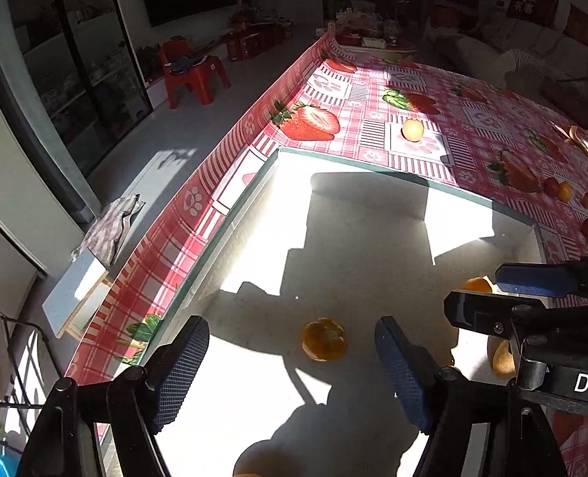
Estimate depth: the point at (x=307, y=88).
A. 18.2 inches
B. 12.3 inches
B. 12.3 inches
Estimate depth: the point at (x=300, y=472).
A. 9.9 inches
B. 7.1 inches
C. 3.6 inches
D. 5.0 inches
C. 3.6 inches
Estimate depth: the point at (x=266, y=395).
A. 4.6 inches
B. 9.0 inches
A. 4.6 inches
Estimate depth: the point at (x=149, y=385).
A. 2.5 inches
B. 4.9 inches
A. 2.5 inches
